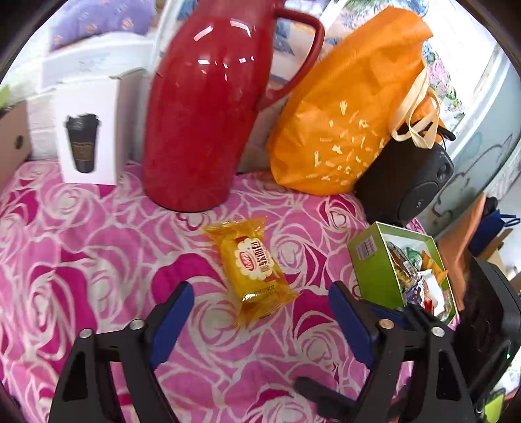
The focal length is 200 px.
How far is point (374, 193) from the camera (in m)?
0.37
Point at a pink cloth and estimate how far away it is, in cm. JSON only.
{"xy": [89, 256], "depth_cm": 14.4}
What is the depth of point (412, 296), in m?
0.19
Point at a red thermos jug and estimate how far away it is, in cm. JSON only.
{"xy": [208, 94], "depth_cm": 15.0}
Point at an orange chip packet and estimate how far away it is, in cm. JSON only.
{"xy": [257, 282], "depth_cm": 17.2}
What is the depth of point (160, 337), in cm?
6.8
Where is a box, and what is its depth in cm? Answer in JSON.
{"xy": [371, 259], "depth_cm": 25.9}
